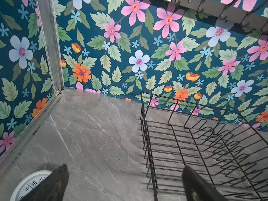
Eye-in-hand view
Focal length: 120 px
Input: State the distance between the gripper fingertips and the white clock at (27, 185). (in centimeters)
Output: 26.8 cm
